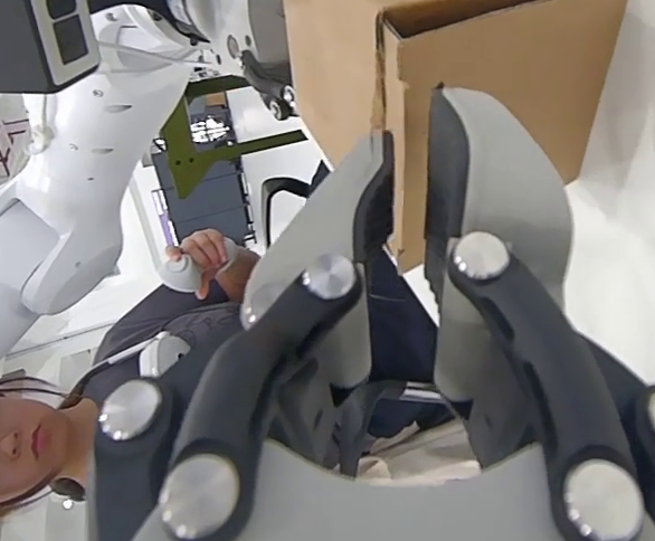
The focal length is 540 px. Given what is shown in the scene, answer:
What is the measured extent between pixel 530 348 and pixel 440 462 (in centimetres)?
94.9

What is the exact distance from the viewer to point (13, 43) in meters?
0.192

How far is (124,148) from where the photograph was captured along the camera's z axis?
0.427 m

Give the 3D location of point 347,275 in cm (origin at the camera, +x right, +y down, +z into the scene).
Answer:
(0.3, 0.1, 9.1)

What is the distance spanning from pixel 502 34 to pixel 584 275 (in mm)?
122

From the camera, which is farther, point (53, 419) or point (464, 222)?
point (53, 419)

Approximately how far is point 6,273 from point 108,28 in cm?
28.4

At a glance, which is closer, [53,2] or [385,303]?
[53,2]

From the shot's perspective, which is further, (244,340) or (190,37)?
(190,37)

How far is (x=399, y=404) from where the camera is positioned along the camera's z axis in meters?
0.879

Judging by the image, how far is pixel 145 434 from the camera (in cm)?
7.9

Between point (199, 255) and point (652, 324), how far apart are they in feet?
2.816

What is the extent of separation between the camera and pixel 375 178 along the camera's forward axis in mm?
109

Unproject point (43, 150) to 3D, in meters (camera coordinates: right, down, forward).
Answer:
(-0.217, -0.092, 0.430)

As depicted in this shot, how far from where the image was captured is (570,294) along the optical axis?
225mm

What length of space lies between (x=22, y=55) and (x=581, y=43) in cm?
19.2

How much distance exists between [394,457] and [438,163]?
936 mm

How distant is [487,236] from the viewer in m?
0.086

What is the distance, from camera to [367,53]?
0.129 metres

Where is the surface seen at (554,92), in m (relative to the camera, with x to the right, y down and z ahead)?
(0.068, -0.053, 0.148)

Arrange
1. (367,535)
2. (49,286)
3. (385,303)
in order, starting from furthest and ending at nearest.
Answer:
1. (385,303)
2. (49,286)
3. (367,535)

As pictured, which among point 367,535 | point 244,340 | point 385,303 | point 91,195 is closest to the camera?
point 367,535

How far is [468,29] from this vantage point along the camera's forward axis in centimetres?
11.8
